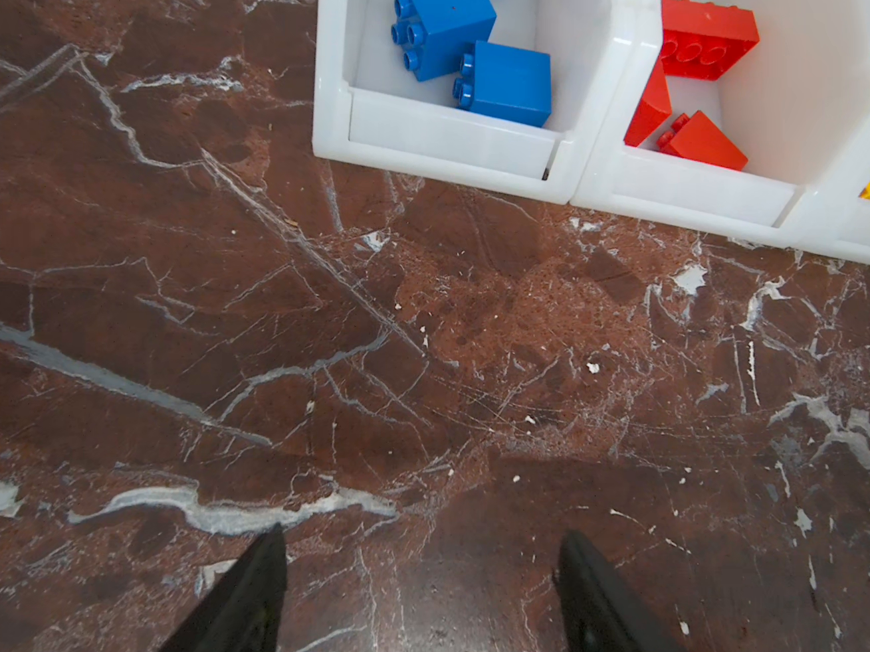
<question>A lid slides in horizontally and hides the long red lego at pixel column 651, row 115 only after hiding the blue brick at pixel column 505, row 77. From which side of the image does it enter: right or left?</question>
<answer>left</answer>
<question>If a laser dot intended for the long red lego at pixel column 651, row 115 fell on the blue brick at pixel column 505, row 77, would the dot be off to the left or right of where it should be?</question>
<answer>left</answer>
